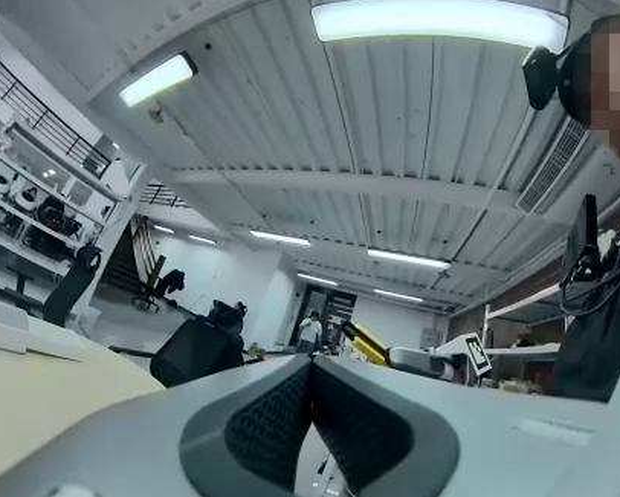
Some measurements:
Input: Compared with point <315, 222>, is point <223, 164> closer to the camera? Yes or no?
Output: Yes
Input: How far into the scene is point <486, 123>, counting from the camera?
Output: 4.6 ft
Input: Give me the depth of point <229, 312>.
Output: 5.0 ft
